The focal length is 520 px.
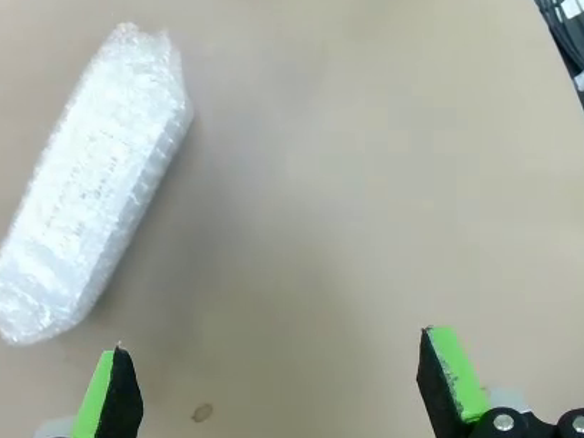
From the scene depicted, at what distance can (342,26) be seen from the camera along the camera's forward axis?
325 mm

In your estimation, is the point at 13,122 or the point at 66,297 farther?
the point at 13,122

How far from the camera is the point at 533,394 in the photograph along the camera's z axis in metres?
0.373

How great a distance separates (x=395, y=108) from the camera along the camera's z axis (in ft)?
1.100

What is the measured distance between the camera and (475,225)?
351mm

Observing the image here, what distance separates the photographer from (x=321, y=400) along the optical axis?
1.134ft

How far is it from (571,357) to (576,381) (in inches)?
1.00

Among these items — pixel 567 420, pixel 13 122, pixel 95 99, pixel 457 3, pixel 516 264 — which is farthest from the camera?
pixel 516 264

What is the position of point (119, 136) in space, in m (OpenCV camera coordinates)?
(-0.083, -0.040, 0.238)

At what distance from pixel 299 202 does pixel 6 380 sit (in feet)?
0.786

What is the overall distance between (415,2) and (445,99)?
71mm

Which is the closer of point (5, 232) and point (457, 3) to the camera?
point (5, 232)

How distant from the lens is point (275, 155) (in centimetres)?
32.6

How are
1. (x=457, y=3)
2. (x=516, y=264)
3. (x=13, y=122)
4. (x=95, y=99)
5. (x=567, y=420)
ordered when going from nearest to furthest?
(x=567, y=420) → (x=95, y=99) → (x=13, y=122) → (x=457, y=3) → (x=516, y=264)

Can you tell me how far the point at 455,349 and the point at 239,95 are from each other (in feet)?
0.774

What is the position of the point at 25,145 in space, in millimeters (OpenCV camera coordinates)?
(-172, -47, 303)

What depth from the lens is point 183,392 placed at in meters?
0.331

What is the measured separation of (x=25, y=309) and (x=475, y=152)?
0.986ft

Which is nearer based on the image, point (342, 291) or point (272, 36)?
point (272, 36)

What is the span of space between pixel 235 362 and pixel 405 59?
233 mm

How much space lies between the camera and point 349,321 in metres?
0.343

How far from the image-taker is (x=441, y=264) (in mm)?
350

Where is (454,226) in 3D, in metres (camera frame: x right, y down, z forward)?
(0.113, 0.006, 0.349)
